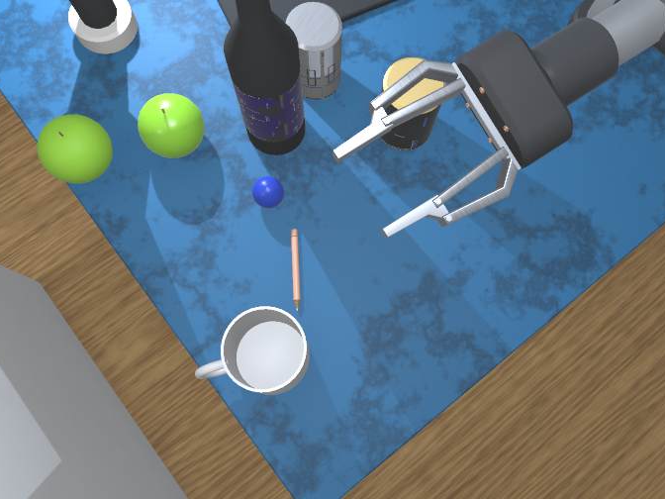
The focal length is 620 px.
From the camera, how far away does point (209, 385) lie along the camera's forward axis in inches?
64.20

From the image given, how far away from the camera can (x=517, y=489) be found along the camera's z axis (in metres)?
1.56

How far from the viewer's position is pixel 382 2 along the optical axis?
853 millimetres

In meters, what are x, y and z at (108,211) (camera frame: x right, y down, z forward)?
(-0.278, -0.047, 0.785)

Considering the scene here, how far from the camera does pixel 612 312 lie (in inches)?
66.23

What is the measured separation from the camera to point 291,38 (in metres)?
0.62

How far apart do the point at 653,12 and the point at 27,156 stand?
1.73 m

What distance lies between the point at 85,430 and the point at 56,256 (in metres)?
0.62

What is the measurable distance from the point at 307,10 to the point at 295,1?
146 mm

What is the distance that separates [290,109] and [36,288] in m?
1.20

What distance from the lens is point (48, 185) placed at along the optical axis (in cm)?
176.8

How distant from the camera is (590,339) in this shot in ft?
5.46

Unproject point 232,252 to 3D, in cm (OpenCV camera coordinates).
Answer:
(-12.4, 0.4, 77.2)

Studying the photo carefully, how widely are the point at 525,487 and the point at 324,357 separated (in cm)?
108.5

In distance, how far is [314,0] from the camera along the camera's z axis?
85.1cm

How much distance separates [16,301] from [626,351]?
5.065ft

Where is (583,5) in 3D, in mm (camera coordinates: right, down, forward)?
(344, -335, 827)

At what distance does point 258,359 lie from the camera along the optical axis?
2.412 feet
